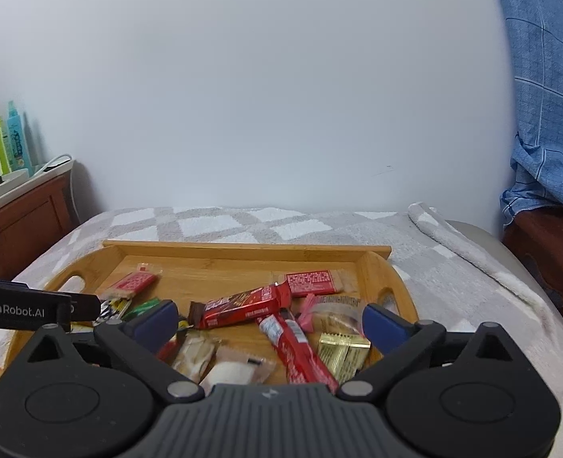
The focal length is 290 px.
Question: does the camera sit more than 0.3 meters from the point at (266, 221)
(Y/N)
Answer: Y

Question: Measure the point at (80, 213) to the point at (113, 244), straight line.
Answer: About 0.433 meters.

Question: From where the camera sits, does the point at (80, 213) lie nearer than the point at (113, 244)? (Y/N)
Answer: N

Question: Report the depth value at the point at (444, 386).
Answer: 0.052 meters.

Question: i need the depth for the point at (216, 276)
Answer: That's 0.322 meters.

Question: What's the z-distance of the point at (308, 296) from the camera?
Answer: The depth is 0.269 meters.

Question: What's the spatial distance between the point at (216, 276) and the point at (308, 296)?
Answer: I get 0.111 meters.

